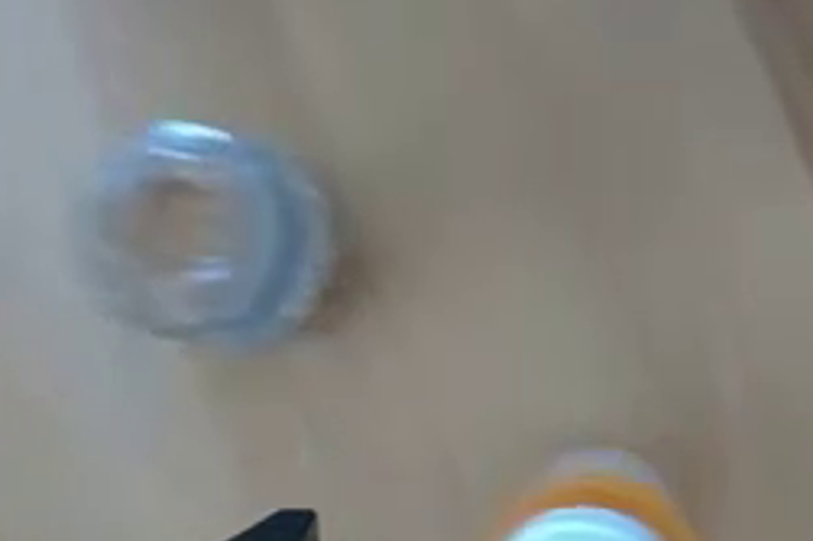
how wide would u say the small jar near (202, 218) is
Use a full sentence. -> Measured across, the small jar near (202, 218) comes to 4.6cm.
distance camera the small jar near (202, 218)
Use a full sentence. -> The small jar near (202, 218) lies at roughly 18.2cm from the camera.
